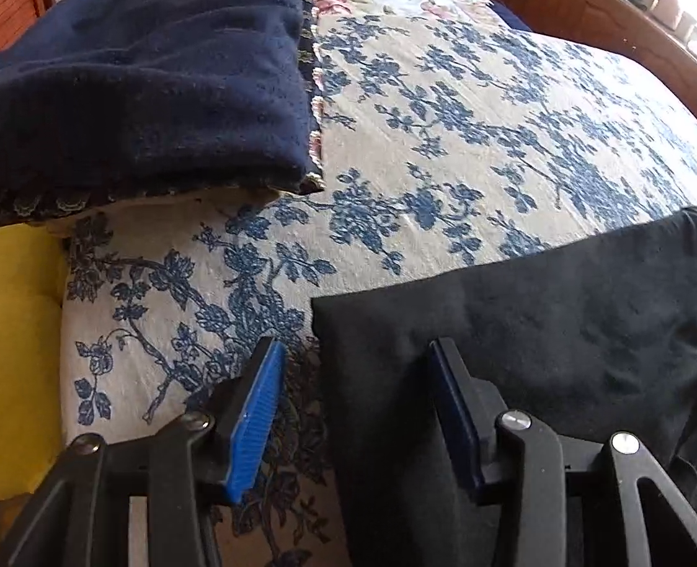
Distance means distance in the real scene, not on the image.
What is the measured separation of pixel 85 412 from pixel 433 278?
0.478ft

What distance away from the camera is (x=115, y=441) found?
11.2 centimetres

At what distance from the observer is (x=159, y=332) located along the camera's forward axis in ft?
0.44

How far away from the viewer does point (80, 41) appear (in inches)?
4.15

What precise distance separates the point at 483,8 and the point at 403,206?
1334mm

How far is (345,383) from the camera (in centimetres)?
12.2

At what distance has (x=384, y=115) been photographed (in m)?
0.21

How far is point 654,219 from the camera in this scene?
203 mm

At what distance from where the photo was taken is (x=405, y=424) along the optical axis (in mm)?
116

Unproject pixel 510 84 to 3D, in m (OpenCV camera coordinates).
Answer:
(0.129, -0.157, 0.254)

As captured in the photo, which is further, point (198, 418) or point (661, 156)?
point (661, 156)

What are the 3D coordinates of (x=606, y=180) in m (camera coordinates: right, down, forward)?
(0.179, -0.068, 0.213)

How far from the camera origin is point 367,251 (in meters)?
0.16

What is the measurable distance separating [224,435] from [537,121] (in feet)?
0.88

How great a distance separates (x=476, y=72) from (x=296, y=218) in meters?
0.20

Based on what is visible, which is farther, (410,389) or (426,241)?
(426,241)

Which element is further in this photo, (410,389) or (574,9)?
(574,9)

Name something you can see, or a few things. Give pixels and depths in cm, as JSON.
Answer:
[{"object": "black shirt", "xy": [579, 304], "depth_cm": 14.9}]
